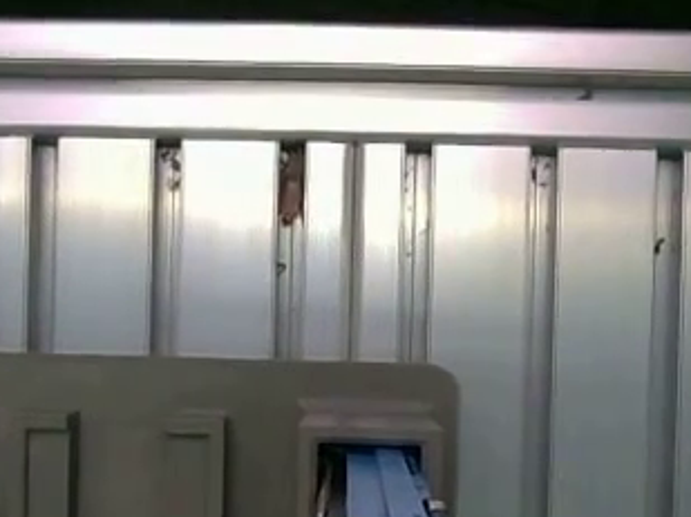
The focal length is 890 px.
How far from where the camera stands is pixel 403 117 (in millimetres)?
287

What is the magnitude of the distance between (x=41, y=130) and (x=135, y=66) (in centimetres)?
3.7

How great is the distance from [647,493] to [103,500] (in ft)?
0.566

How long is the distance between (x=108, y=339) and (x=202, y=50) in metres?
0.097

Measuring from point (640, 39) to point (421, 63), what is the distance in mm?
70

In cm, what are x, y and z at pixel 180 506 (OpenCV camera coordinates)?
(-5.0, 7.5, 26.3)

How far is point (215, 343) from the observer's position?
0.929 feet

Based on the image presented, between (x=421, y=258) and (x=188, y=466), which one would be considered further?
(x=421, y=258)

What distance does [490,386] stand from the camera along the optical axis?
28.3 centimetres

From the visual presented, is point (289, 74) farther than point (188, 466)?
Yes

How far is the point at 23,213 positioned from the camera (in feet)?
0.936

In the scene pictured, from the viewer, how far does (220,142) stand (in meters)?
0.287

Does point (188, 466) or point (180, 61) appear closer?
point (188, 466)

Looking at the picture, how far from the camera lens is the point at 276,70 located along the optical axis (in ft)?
0.946

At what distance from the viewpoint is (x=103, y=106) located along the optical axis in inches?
11.30

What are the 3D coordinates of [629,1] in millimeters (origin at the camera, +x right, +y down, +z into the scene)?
(354, -319, 1130)

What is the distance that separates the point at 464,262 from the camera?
28.5 centimetres

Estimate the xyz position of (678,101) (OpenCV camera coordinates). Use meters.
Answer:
(0.106, -0.050, 0.287)

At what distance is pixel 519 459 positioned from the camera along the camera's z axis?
0.281m

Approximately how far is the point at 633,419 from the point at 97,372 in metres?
0.170

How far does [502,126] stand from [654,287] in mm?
71
